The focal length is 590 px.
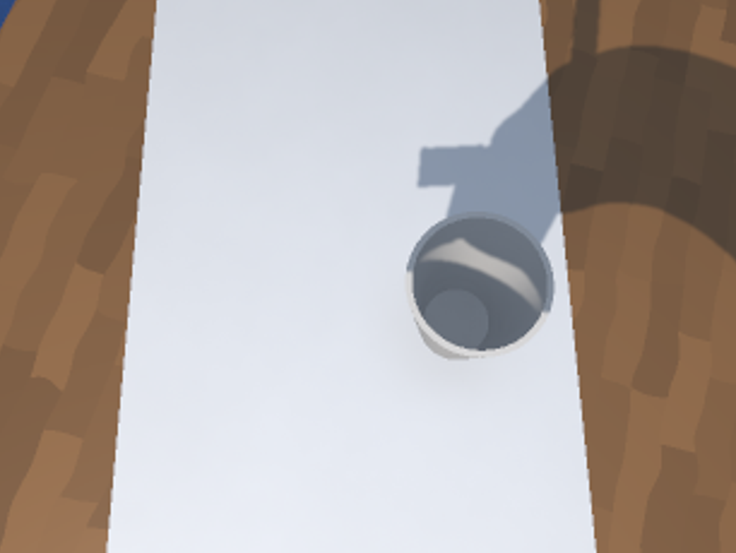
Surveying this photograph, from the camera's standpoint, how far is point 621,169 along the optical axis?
0.387 metres

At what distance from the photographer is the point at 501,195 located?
1.267 feet

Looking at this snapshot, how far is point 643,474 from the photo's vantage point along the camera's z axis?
34.1cm

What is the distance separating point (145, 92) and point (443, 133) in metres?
0.203

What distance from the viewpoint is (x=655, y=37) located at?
0.410 metres

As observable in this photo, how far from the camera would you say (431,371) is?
1.186 feet

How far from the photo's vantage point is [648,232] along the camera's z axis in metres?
0.375

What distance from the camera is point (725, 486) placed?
1.103 feet

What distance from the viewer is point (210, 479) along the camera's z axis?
35.4 centimetres

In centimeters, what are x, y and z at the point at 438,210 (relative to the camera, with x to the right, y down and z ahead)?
(4.8, -4.4, 38.6)

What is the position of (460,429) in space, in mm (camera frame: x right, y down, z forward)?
(57, 92, 353)
